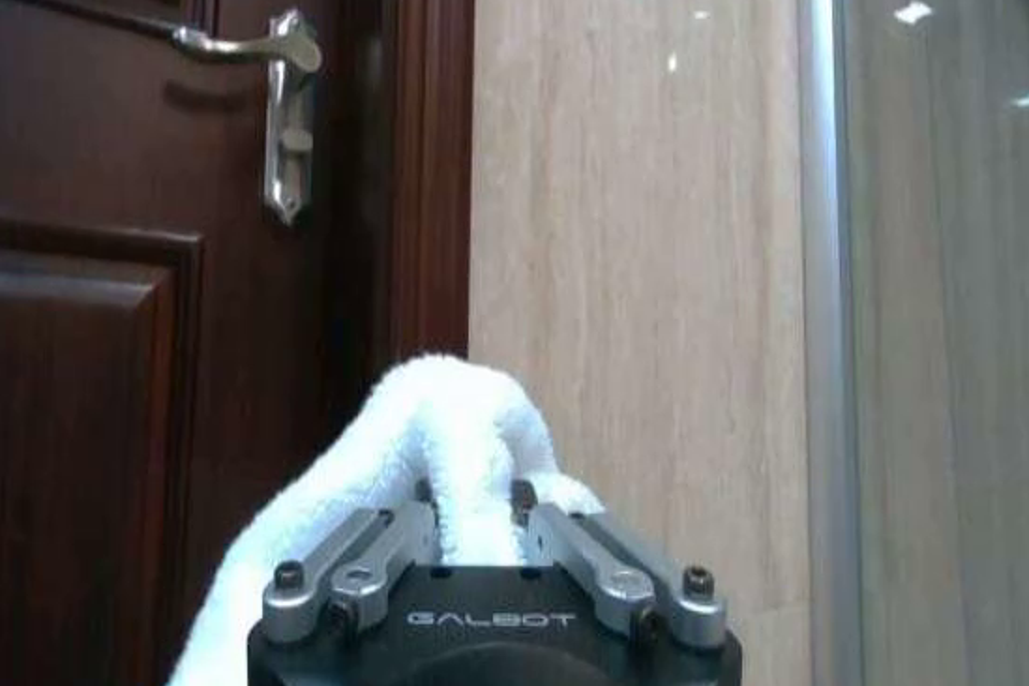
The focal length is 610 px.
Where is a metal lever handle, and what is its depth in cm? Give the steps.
Position in the image: (293, 49)
Edge pixels: (176, 47), (320, 54)
Size in pixels = √((320 − 176)² + (54 − 47)²) = 144 px
Physical size ≈ 11.3 cm
Depth = focal length × physical size / size in pixels = 610 × 11.3 / 144 = 47.9 cm
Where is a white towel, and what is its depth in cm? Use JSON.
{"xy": [456, 424], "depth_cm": 20.5}
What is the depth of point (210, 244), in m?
0.51
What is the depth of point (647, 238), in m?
0.62
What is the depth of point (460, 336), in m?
0.48
